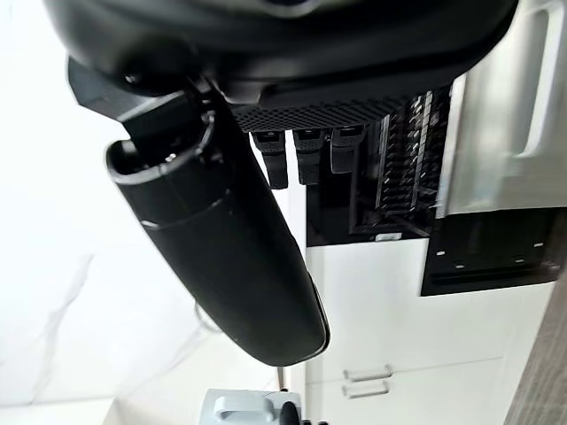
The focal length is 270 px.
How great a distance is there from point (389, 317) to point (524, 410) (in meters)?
0.626

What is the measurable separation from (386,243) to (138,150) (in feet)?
1.955

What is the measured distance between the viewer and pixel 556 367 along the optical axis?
0.765m

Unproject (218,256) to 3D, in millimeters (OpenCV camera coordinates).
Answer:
(-14, 8, 59)

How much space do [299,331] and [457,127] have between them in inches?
12.18

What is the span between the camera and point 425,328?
0.662 metres

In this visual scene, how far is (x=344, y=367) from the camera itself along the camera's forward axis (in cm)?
66.6

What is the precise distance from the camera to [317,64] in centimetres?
4.9

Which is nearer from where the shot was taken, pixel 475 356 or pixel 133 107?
pixel 133 107

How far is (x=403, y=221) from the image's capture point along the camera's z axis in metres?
0.571

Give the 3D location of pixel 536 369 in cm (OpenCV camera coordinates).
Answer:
(73.1, 42.9, 75.6)

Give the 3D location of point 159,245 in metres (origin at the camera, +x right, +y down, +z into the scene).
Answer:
(-0.028, 0.006, 0.061)

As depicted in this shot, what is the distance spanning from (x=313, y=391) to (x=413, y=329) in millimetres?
295

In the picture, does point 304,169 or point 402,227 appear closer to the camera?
point 304,169

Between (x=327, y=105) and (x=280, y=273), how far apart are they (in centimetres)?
4.3

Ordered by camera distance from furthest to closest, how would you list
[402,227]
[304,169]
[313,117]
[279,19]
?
[402,227] → [304,169] → [313,117] → [279,19]

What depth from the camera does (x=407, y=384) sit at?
2.326ft

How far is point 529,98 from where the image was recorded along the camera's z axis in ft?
0.922

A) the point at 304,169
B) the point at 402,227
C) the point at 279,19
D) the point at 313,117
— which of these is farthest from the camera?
the point at 402,227

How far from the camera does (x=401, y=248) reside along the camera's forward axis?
59.4 cm

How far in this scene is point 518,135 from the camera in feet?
0.960

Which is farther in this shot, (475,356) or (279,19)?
(475,356)

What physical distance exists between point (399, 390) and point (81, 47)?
0.891 meters
